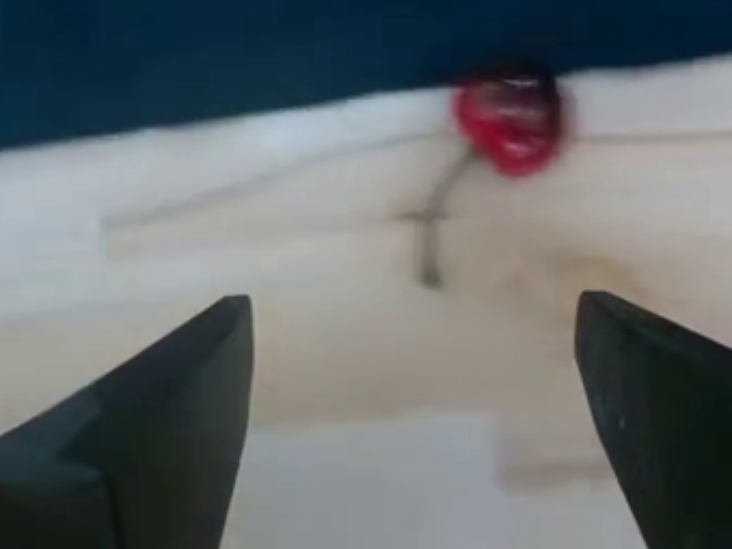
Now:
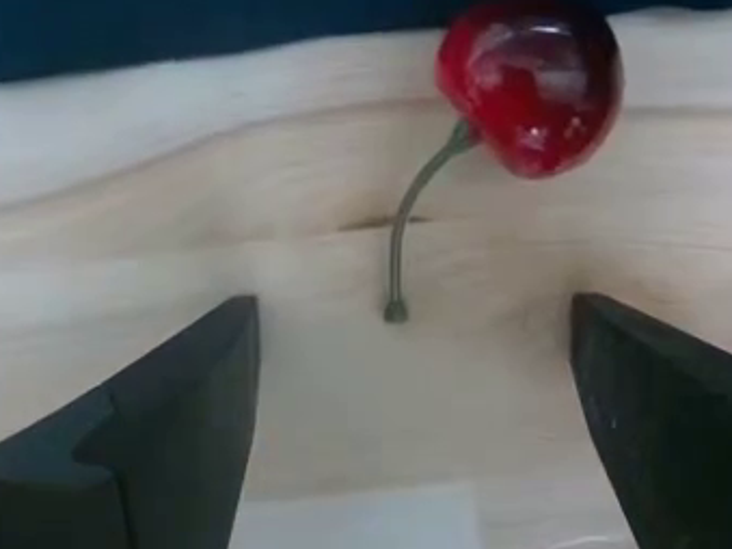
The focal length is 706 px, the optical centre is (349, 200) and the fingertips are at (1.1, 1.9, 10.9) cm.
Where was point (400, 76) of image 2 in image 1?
[423, 118]
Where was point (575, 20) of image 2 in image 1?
[540, 78]
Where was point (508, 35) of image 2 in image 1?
[495, 89]
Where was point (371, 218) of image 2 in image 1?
[410, 211]
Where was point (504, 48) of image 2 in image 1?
[493, 97]
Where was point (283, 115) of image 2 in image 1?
[351, 144]
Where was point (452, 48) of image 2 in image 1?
[459, 98]
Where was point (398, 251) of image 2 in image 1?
[430, 234]
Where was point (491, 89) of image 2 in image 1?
[486, 124]
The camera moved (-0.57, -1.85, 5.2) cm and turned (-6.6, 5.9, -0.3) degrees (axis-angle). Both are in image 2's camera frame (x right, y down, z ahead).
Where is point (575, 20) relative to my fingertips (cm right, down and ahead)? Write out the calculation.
In image 1: (540, 78)
Lens distortion: small
Corrected for the turn = (540, 78) rotated by (6.6, -5.9, 0.3) degrees = (469, -3)
Shift in x = 469 - 575 = -106 px
Pixels from centre = 469 - 349 = 120 px
Depth = (focal length · move right - pixels from centre · move ahead) / shift = (706 · (-0.57) - 120 · 5.2) / (-106) = (-402.42 - 624) / (-106) = -1026.42 / (-106) = 9.7 cm
Right of the camera = (x - centre x) · depth / focal length = (575 - 349) · 9.7 / 706 = 3.1 cm
Down from the camera = (y - centre y) · depth / focal length = (20 - 200) · 9.7 / 706 = -2.5 cm
From the fingertips = (right, down, depth) - fingertips = (3.1, -2.5, 9.7) - (1.1, 1.9, 10.9) = (2.0, -4.4, -1.2) cm
Between the fingers? no
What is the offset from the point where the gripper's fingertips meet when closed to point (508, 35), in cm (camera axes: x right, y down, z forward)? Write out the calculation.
In image 1: (495, 89)
Lens distortion: small
Corrected for the turn = (495, 89) rotated by (6.6, -5.9, 0.3) degrees = (424, 7)
Shift in x = 424 - 508 = -84 px
Pixels from centre = 424 - 349 = 75 px
Depth = (focal length · move right - pixels from centre · move ahead) / shift = (706 · (-0.57) - 75 · 5.2) / (-84) = (-402.42 - 390) / (-84) = -792.42 / (-84) = 9.4 cm
Right of the camera = (x - centre x) · depth / focal length = (508 - 349) · 9.4 / 706 = 2.1 cm
Down from the camera = (y - centre y) · depth / focal length = (35 - 200) · 9.4 / 706 = -2.2 cm
From the fingertips = (right, down, depth) - fingertips = (2.1, -2.2, 9.4) - (1.1, 1.9, 10.9) = (1.0, -4.1, -1.5) cm
Between the fingers? no
